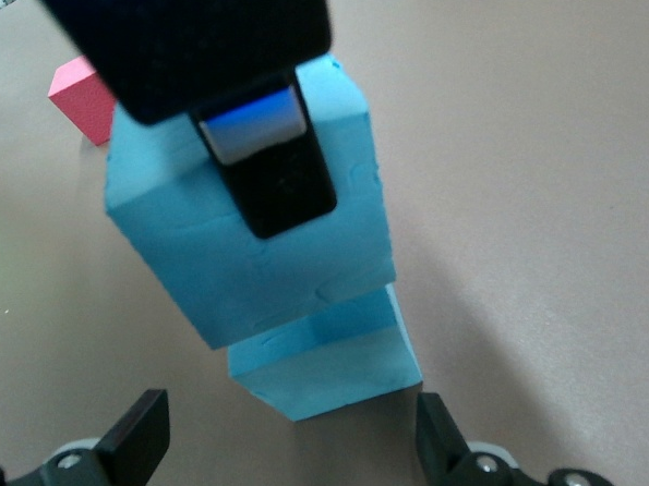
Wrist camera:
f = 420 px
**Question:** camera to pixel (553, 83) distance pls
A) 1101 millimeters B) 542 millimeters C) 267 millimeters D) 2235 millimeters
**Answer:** C) 267 millimeters

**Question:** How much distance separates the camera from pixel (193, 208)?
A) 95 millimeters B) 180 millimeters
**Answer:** A) 95 millimeters

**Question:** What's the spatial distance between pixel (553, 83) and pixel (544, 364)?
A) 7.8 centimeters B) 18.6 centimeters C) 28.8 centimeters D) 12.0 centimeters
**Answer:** B) 18.6 centimeters

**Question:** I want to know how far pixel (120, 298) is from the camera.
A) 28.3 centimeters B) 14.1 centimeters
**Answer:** A) 28.3 centimeters

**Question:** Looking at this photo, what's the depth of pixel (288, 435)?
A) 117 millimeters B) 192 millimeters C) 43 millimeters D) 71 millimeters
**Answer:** B) 192 millimeters

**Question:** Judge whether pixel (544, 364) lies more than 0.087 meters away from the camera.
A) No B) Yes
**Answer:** B) Yes

